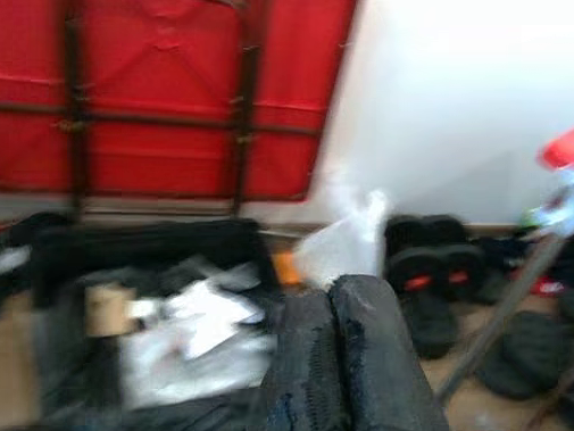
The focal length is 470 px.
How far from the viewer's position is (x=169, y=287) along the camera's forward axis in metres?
0.984

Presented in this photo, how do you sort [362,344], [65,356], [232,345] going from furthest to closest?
[232,345]
[65,356]
[362,344]

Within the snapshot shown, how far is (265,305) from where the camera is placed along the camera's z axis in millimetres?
960

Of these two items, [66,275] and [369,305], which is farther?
[66,275]

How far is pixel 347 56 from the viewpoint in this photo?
3.794 feet

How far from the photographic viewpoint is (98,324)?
90.2cm

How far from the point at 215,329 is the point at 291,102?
0.603 metres

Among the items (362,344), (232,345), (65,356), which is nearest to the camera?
(362,344)

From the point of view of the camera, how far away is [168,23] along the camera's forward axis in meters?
1.015

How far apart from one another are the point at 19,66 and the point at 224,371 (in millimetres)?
764

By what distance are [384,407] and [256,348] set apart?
0.905m

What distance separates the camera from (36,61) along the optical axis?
100.1 cm

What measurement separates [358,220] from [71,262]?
2.373 feet

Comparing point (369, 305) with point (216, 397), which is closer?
point (369, 305)

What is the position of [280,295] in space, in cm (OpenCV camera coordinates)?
(-1.2, 16.9, 97.4)

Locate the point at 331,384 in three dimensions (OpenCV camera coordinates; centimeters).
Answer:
(0.7, 2.6, 7.0)

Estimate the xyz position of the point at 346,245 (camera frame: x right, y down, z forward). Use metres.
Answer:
(0.171, 0.084, 1.296)

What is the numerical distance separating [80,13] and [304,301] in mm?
1045

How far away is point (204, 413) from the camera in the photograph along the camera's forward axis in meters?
0.812

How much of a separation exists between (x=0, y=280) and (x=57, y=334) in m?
0.426

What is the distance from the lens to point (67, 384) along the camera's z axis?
775mm

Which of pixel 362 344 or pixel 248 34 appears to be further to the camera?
pixel 248 34

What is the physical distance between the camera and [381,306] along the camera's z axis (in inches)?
3.24
